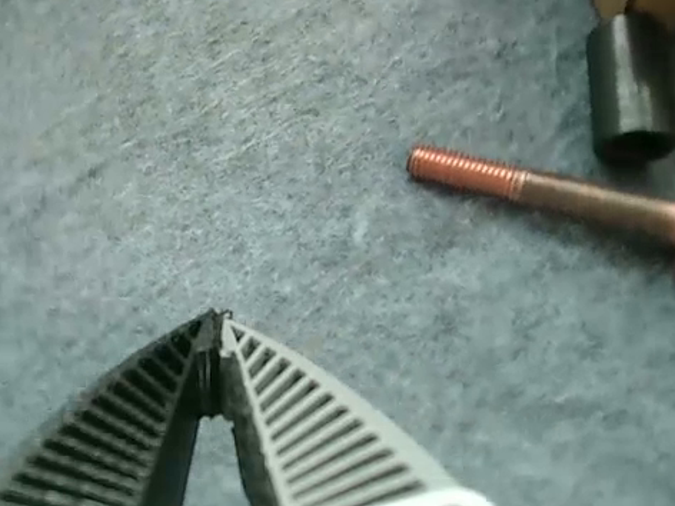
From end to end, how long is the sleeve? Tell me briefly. Tip to tip, the sleeve measures about 1.5 inches.
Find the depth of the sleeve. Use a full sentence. Along the camera's viewing axis, the sleeve is 6.1 inches out.
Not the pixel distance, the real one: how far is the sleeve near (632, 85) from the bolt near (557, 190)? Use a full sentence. Taking depth into account, the sleeve and the bolt are 1.2 inches apart.
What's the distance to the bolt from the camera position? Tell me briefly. The bolt is at a depth of 6.1 inches.
